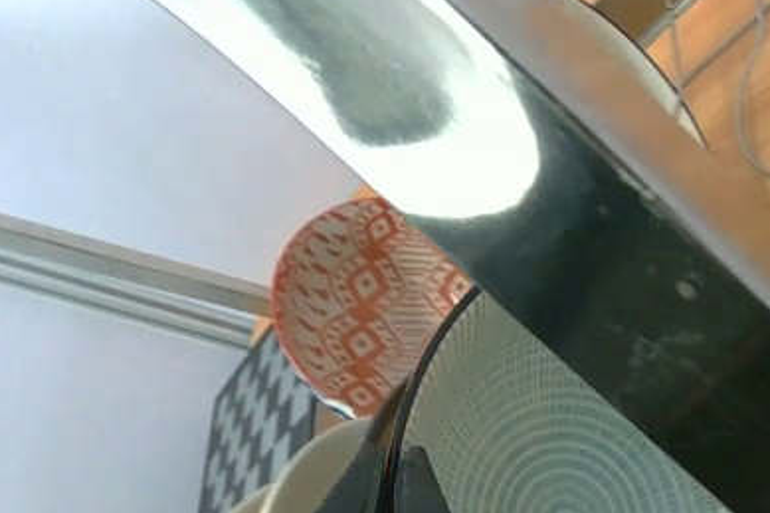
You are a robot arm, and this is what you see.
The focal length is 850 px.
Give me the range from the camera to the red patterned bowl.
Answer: around 0.414 metres
